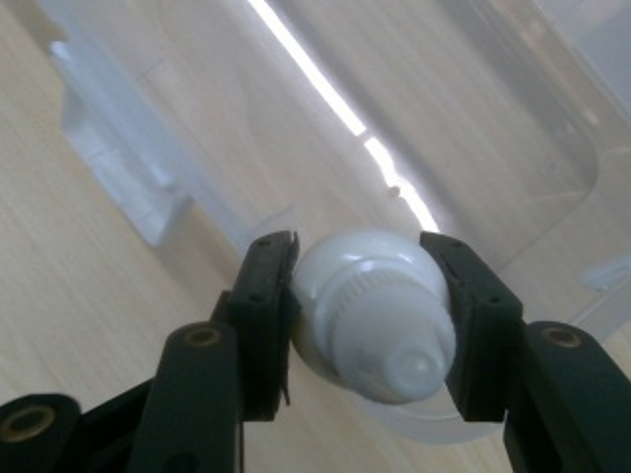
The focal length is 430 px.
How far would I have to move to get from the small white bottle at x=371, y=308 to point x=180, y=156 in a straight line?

roughly 9.6 cm

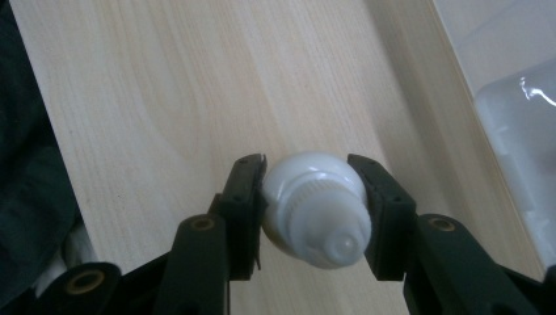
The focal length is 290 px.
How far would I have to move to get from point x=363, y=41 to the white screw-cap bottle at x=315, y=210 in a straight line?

roughly 11.5 cm

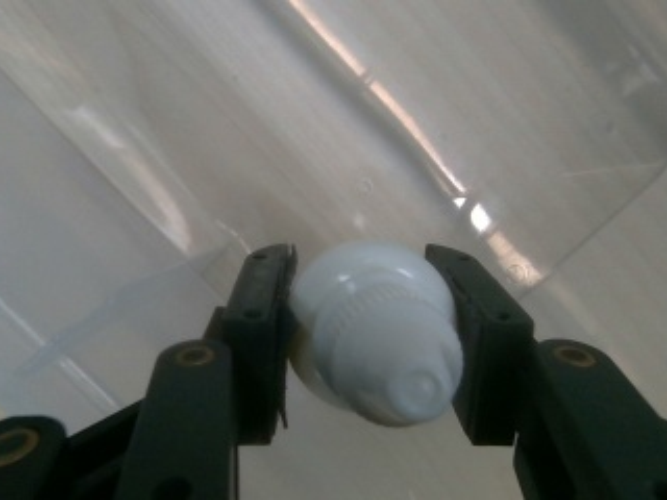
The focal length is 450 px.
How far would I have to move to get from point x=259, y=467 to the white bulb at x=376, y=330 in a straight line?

roughly 14.0 cm

